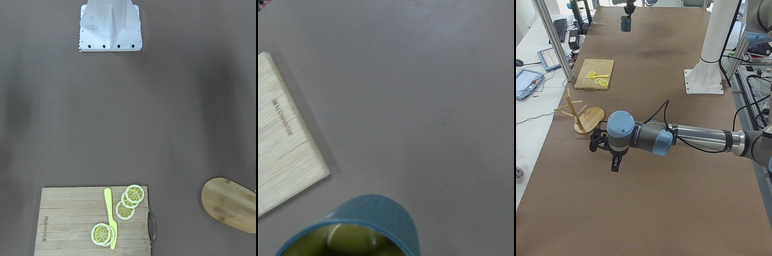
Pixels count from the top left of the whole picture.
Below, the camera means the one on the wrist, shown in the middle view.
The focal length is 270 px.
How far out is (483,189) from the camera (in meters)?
0.373

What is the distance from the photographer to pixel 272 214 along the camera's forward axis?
0.494 metres

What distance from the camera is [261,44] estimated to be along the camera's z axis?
0.502 meters

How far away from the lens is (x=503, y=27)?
0.365m

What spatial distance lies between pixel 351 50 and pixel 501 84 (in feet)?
0.766

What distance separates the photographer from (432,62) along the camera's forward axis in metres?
0.398

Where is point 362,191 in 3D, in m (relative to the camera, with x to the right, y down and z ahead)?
(-0.037, 0.101, 0.435)

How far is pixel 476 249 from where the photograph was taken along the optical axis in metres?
0.375

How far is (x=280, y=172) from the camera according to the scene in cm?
46.8

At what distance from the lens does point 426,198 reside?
400 millimetres

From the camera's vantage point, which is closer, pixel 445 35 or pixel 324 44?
pixel 445 35

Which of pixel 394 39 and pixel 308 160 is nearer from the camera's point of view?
pixel 394 39

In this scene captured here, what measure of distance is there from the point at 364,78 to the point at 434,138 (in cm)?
14.4

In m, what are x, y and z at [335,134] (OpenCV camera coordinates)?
(-0.082, 0.011, 0.452)

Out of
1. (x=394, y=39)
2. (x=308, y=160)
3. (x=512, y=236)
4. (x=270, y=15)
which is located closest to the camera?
(x=512, y=236)

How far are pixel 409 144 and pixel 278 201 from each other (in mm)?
246

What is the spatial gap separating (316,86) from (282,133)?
0.097 m
